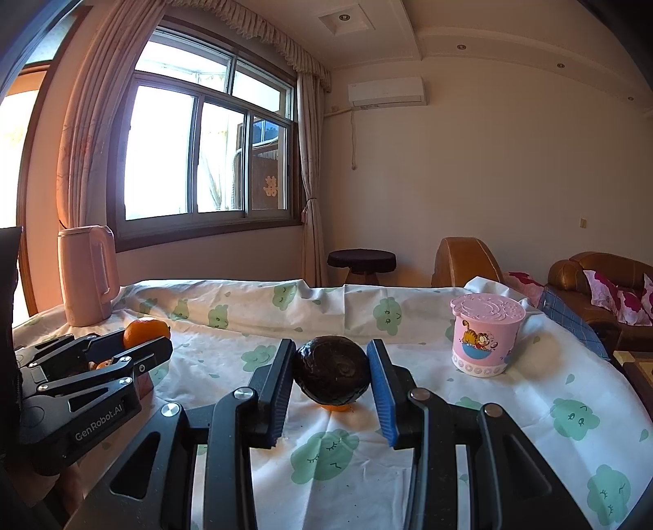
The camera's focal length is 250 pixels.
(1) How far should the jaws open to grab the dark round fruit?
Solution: 3.5 cm
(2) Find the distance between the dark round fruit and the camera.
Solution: 10.6 cm
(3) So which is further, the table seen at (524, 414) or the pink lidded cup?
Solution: the pink lidded cup
